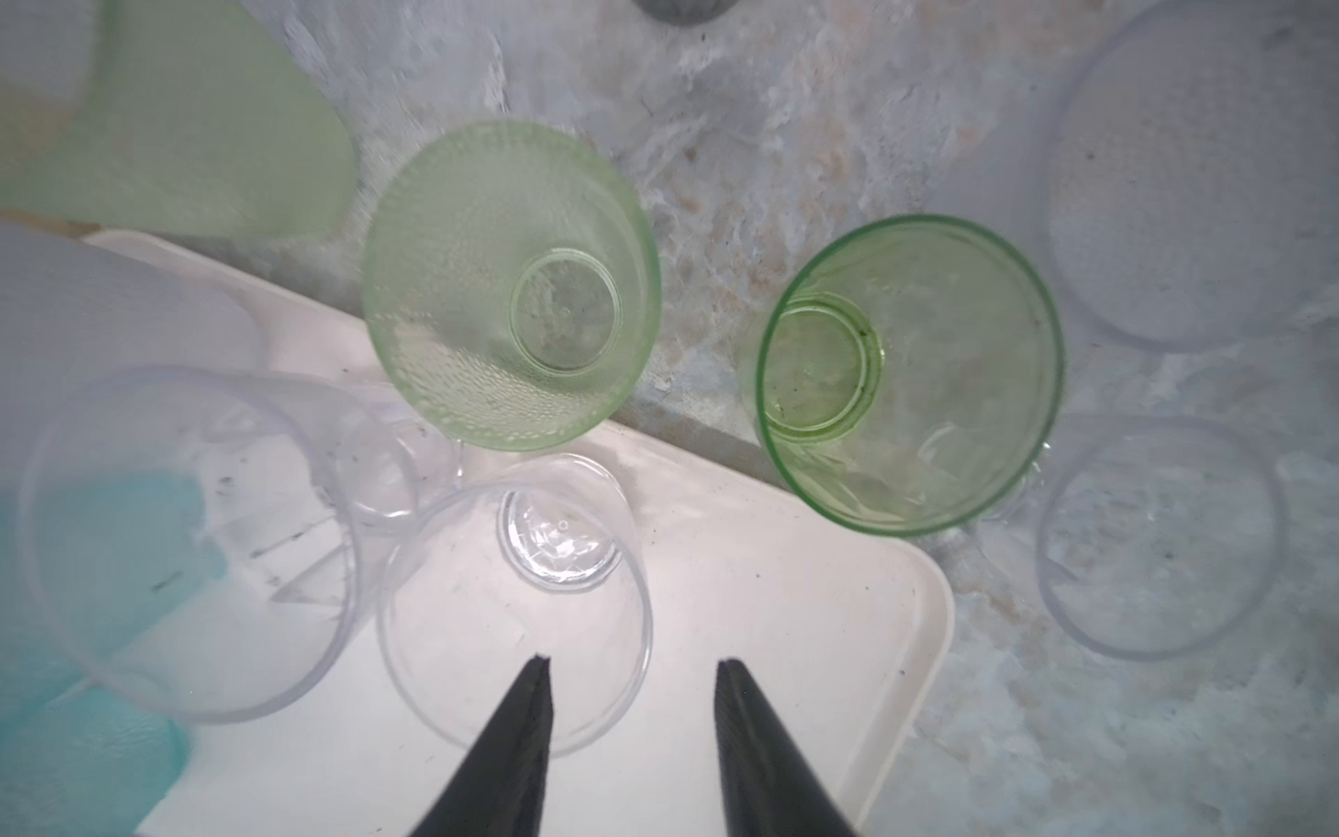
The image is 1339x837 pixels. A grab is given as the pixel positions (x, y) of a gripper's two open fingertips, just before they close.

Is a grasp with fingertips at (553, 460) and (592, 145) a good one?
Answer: Yes

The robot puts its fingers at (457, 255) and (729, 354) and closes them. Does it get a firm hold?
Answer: No

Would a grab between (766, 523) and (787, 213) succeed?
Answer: Yes

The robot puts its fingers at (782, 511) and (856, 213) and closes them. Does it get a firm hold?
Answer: Yes

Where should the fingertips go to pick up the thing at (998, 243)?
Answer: [[829, 526], [881, 213]]

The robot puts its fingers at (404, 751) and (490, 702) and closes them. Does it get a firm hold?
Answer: Yes

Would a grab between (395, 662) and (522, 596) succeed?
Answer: No

